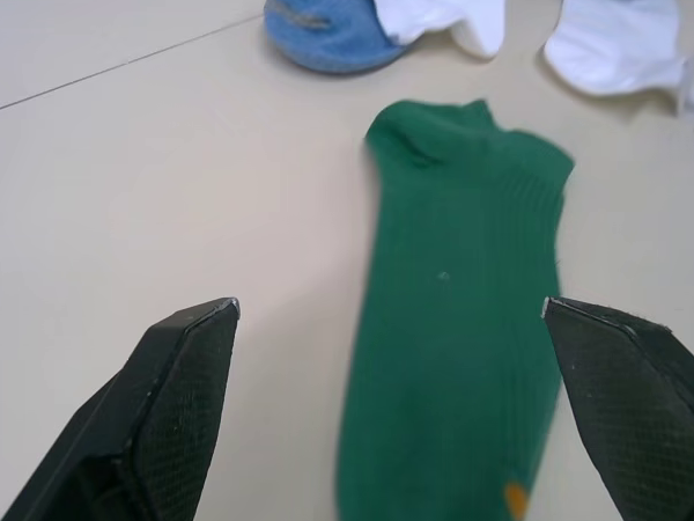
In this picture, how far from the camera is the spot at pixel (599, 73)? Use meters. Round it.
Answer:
Approximately 0.25 m.
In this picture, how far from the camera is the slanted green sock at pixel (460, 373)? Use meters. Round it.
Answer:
Approximately 0.15 m.
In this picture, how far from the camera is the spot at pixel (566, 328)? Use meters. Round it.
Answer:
Approximately 0.09 m.
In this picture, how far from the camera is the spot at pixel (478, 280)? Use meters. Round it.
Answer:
Approximately 0.18 m.
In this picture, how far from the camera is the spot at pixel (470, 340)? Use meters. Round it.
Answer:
Approximately 0.16 m.
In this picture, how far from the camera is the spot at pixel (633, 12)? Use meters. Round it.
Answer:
Approximately 0.30 m.
